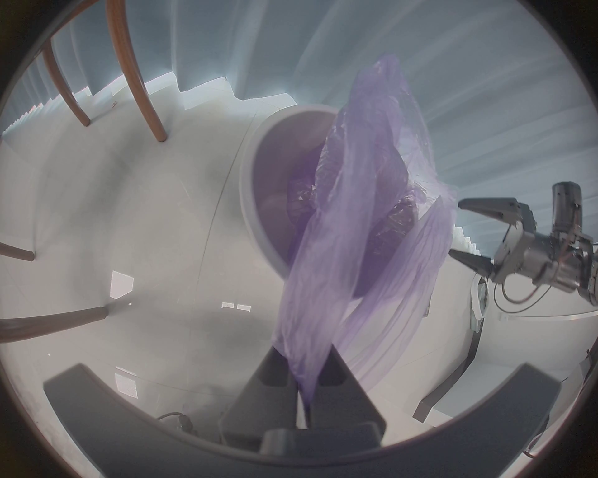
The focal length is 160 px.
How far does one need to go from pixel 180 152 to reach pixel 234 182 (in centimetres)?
15.4

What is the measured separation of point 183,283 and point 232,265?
109 millimetres

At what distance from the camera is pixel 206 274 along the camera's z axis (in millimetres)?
297

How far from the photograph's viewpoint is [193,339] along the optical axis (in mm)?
266

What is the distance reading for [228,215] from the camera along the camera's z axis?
0.327 meters

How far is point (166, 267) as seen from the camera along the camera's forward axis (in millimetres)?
265

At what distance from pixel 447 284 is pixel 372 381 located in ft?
2.241

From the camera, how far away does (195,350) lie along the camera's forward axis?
26.3 cm

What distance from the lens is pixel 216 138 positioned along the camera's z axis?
0.326 meters

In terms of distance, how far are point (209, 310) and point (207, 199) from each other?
23.3cm

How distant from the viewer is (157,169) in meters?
0.268

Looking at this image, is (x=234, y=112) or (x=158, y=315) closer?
(x=158, y=315)

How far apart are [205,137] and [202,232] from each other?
23.6 centimetres

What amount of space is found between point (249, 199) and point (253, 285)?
25.8 cm

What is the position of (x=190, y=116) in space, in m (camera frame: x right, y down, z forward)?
(-0.284, -0.318, 0.301)

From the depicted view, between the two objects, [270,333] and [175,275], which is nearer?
[175,275]

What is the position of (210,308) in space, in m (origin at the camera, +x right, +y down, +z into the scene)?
(-0.184, 0.140, 0.291)

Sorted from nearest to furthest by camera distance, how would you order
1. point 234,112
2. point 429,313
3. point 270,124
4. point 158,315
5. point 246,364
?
point 270,124, point 158,315, point 246,364, point 234,112, point 429,313

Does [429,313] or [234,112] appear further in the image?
[429,313]

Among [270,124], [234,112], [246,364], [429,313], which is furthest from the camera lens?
[429,313]

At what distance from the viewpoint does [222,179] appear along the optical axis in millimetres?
327

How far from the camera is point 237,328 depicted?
0.306 metres

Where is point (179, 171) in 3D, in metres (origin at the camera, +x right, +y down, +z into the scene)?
(-0.267, -0.153, 0.289)
